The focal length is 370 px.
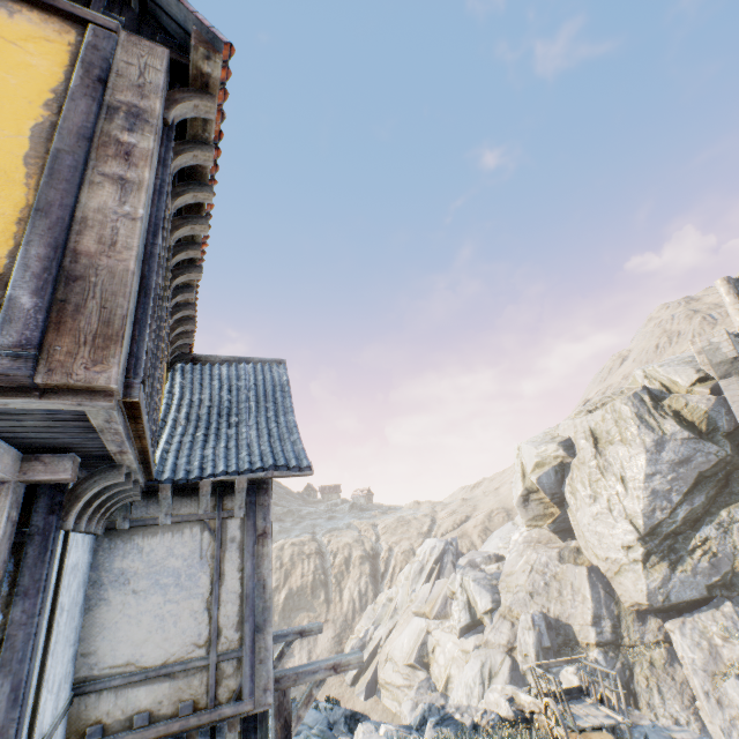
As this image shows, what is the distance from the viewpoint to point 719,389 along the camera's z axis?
26047mm

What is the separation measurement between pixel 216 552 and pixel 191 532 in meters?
0.47

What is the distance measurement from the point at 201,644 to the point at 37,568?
300cm

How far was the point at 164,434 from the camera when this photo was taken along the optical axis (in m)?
6.14

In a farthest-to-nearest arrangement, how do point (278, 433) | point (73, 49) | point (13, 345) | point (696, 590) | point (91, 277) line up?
point (696, 590), point (278, 433), point (73, 49), point (91, 277), point (13, 345)

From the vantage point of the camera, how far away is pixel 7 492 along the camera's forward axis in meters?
2.74

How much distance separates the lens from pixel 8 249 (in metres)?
2.00

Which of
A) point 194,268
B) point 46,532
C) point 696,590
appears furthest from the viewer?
point 696,590

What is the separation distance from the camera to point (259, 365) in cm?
880

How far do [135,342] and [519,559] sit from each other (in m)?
39.4

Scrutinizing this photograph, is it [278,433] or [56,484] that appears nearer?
[56,484]

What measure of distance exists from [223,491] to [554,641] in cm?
3108

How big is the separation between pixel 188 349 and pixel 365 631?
4245 centimetres

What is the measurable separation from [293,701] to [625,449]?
26.6 meters

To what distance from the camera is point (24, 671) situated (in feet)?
8.77

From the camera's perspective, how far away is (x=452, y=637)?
3183 centimetres

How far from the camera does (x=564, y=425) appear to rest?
3547 centimetres

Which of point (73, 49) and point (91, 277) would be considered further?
point (73, 49)

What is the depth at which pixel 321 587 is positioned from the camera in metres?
48.4

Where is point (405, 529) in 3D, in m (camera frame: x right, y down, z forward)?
(6.18, 27.17, 62.78)

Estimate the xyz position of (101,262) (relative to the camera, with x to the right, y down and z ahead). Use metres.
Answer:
(-1.59, -0.63, 2.19)

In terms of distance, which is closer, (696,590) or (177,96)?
(177,96)

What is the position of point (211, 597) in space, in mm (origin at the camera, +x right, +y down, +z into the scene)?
(-2223, 3216, 5211)
